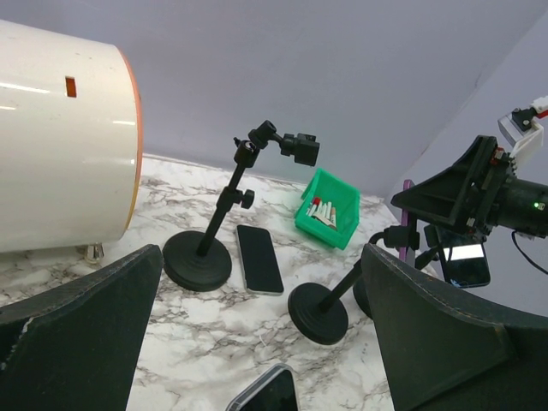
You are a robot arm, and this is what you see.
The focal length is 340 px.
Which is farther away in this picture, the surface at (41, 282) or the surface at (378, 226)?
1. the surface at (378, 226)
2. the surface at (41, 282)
1

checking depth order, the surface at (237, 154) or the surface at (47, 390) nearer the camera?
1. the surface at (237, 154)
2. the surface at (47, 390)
2

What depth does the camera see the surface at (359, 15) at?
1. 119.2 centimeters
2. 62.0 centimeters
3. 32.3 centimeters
2

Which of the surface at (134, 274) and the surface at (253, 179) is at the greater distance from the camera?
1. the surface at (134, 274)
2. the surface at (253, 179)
2

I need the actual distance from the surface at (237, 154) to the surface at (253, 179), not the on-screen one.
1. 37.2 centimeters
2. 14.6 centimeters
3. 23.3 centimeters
1

